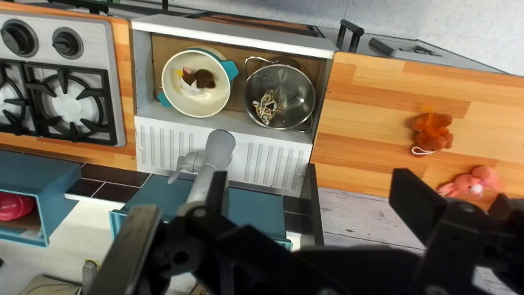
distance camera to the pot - 55.7 centimetres.
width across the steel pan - 12.5 centimetres.
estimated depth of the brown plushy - 53.4 centimetres.
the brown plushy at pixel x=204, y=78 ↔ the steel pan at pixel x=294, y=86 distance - 16.1 centimetres.
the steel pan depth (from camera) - 53.5 centimetres.
